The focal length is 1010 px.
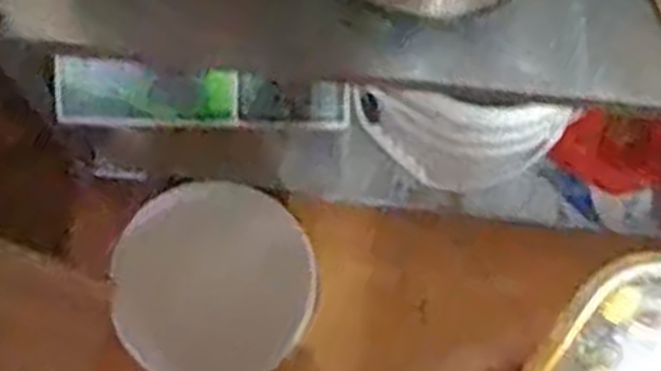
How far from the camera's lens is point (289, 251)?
1266mm

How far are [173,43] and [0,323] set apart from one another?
356mm

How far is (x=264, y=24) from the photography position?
1064mm

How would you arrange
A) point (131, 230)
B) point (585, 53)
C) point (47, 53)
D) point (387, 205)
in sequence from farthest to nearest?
1. point (387, 205)
2. point (131, 230)
3. point (47, 53)
4. point (585, 53)

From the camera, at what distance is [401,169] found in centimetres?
130.7

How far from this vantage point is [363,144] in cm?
134.8

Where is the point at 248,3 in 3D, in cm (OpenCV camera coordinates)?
(-8.6, -19.2, 106.5)

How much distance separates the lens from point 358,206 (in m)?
1.381

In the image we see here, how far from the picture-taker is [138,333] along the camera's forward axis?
124.3 cm

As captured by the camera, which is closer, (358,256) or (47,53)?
(47,53)

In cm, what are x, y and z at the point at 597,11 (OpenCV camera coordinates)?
(25.8, -16.8, 97.1)

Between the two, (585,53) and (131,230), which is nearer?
(585,53)

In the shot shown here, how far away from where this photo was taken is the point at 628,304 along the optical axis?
0.928ft

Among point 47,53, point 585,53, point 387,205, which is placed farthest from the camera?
point 387,205

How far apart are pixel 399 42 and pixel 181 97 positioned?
25.8 cm

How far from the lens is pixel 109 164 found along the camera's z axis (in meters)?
1.366

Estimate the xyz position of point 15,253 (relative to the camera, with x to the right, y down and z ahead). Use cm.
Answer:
(-33.5, 7.2, 107.5)

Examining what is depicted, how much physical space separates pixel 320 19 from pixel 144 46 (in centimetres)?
22.4

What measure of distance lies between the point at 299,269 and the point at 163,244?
17.5 centimetres

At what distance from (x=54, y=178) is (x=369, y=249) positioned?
436 millimetres

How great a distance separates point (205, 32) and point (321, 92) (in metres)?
0.144

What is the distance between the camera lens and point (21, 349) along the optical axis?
1106 mm

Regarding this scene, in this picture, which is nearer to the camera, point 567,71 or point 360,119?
point 567,71
